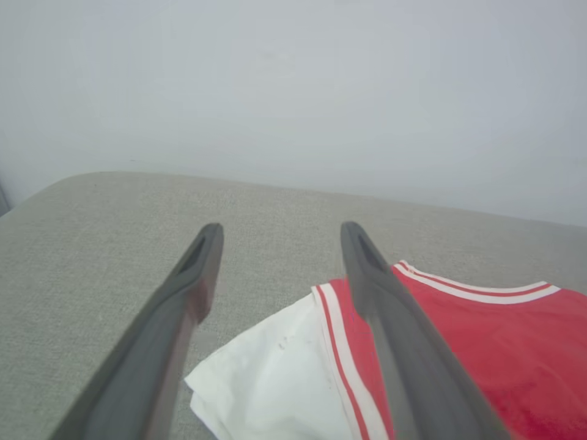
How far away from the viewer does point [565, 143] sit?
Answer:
54.3 cm.
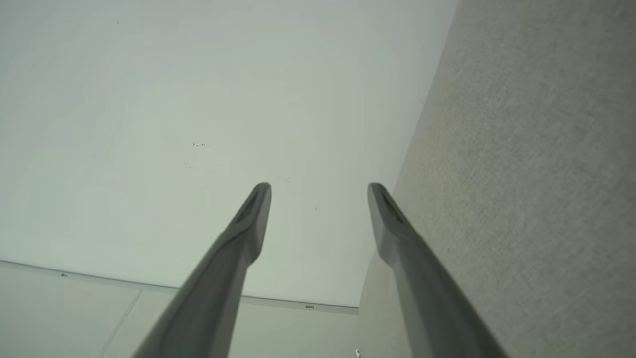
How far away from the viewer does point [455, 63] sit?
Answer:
28.6 cm.
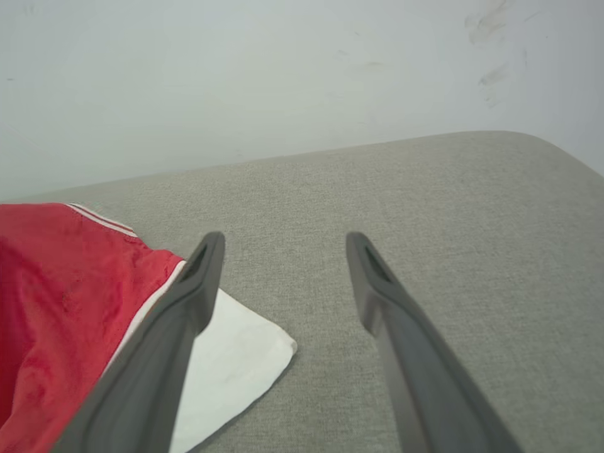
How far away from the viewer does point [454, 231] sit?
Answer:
27.9 cm.
